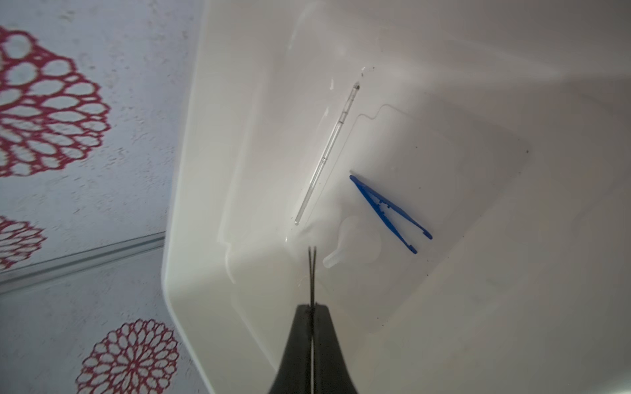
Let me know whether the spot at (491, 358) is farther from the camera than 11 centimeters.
yes
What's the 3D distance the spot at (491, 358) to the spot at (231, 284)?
28.7 centimeters
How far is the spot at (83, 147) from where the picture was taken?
31.6 centimeters
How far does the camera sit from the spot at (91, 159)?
33.7 centimeters
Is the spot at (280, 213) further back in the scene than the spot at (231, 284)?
yes
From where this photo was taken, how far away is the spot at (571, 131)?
16.7 centimeters
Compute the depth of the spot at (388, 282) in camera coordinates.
27.4 centimeters
